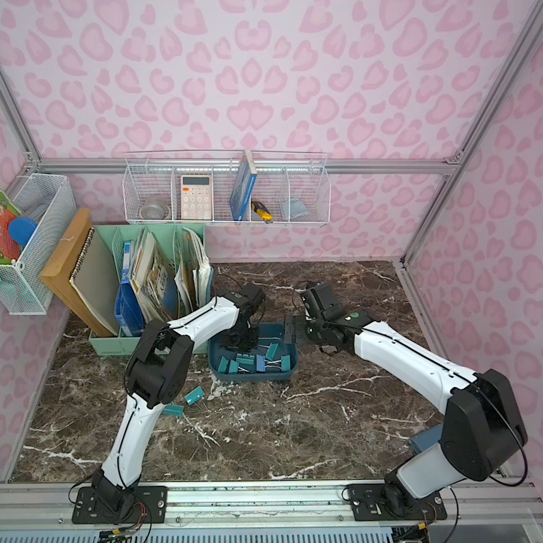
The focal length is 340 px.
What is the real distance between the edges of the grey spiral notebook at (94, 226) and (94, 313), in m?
0.24
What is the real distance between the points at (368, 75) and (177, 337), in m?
0.77
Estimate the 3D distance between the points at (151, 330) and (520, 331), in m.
0.86
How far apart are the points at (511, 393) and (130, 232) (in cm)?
87.8
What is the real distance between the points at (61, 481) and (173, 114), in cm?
94.2
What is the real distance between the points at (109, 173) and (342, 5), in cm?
71.1
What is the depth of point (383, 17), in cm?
73.5
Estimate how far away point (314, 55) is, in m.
0.80
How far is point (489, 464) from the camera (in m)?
0.44
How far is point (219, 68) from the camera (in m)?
0.81
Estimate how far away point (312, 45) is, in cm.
77.8
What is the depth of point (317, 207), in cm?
103.1
